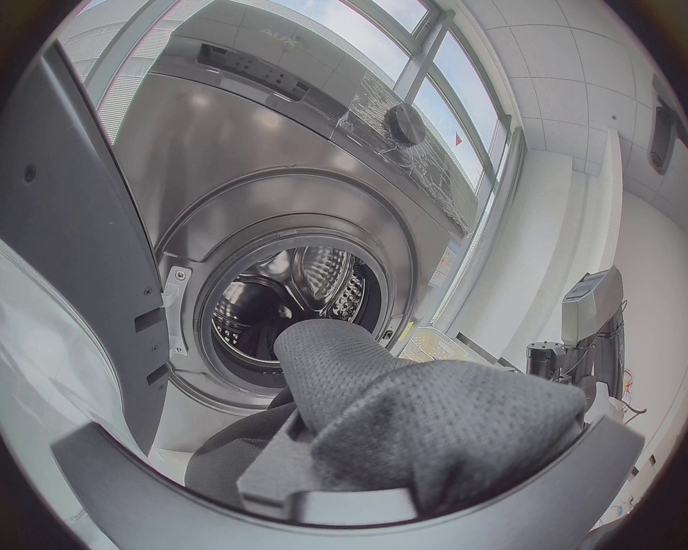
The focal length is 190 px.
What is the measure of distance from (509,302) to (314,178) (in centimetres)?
238.7

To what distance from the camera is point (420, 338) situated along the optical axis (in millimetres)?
941

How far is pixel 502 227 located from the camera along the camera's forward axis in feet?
5.57

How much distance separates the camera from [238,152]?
0.14 m

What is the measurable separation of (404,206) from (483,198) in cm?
210.4

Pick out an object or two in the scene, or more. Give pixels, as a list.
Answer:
- cloth [401,415]

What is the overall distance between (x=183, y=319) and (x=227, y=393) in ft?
0.55

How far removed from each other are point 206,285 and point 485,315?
8.067 feet

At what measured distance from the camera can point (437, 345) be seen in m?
0.94

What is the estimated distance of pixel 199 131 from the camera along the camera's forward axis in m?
0.12

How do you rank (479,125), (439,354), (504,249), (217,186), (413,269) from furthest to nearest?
1. (504,249)
2. (479,125)
3. (439,354)
4. (413,269)
5. (217,186)

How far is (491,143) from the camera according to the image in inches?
57.60

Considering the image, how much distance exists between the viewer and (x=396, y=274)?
12.99 inches

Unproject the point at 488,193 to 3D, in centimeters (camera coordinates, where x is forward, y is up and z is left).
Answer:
(163.3, 89.1, -160.5)

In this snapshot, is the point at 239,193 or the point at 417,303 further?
the point at 417,303

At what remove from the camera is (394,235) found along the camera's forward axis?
0.28 meters

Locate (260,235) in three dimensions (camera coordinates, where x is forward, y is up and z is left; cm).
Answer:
(19.3, 4.3, 9.2)

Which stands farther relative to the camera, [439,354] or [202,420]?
[439,354]
